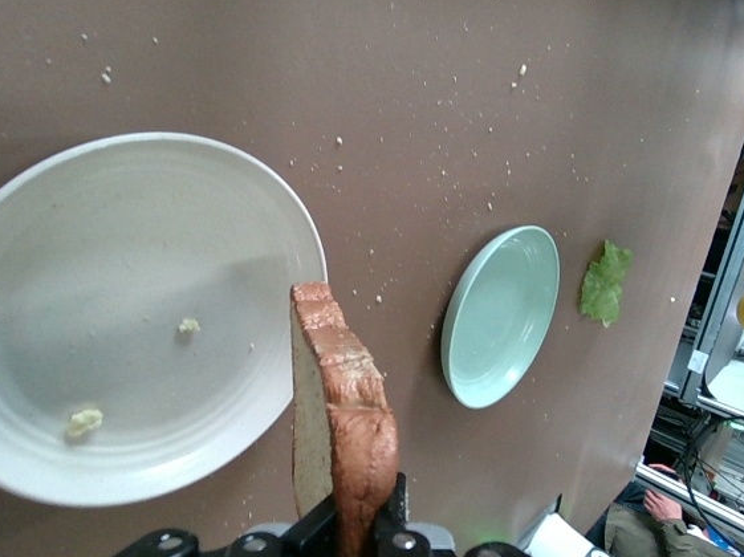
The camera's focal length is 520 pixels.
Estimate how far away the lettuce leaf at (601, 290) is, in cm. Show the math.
Physical size ≈ 12.1 cm
Endpoints: (595, 320), (613, 243)
Apparent size = sqrt((613 - 595)^2 + (320 - 243)^2) = 79 px
Depth = focal length * physical size / apparent size = 520 * 12.1 / 79 = 79.6 cm
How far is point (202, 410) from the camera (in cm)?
30.9
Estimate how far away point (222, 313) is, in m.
0.29
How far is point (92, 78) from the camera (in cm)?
22.8
